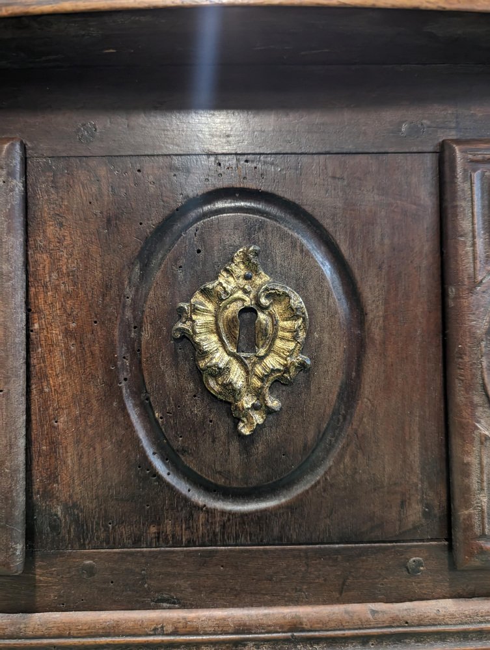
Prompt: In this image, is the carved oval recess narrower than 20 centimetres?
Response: Yes

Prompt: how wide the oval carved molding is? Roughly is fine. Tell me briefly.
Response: Just about 13 centimetres.

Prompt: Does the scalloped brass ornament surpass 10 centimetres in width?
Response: No

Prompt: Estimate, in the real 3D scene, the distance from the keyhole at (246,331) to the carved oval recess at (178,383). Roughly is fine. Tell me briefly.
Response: Around 4 centimetres.

